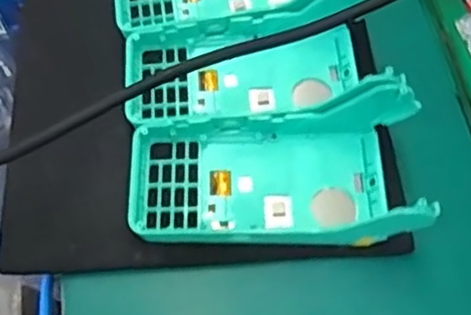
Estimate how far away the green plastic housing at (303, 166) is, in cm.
37.0
